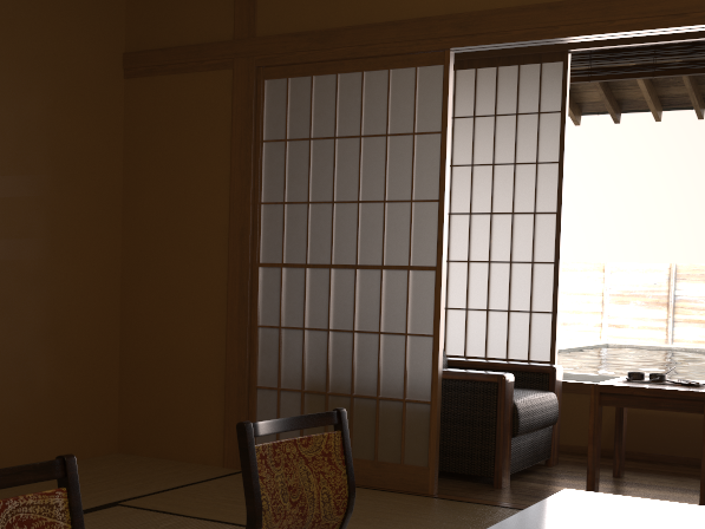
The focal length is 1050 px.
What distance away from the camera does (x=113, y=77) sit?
17.6ft

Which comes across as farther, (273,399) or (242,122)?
(273,399)

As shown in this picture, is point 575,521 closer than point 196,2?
Yes

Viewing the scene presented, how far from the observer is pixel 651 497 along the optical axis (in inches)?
184

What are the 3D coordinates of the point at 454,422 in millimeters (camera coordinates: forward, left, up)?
(4882, -476, -740)

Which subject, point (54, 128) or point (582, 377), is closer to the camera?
point (54, 128)

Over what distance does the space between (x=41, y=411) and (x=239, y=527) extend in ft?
5.09

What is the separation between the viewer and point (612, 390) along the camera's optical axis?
4.74 m

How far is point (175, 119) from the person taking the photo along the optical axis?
5.28 metres

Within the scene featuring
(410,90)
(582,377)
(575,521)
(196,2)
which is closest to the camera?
(575,521)

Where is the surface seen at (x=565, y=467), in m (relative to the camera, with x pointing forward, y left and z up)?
(5.44, -1.11, -1.06)

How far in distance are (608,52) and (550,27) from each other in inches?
70.4

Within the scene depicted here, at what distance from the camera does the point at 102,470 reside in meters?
4.89

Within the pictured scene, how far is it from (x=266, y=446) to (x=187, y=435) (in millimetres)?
2495

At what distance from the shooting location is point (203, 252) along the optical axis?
5.17 metres

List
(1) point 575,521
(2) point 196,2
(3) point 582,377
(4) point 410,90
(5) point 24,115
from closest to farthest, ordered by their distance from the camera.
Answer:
(1) point 575,521 < (5) point 24,115 < (2) point 196,2 < (3) point 582,377 < (4) point 410,90

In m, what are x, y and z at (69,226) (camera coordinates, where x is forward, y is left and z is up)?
(5.09, 1.38, 0.19)

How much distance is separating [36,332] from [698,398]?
9.94 feet

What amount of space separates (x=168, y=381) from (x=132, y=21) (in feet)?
6.05

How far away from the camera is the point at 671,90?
727 cm

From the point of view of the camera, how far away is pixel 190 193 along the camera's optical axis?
17.1 ft

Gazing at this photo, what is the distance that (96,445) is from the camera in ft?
17.3

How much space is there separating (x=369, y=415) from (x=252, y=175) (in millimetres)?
3169
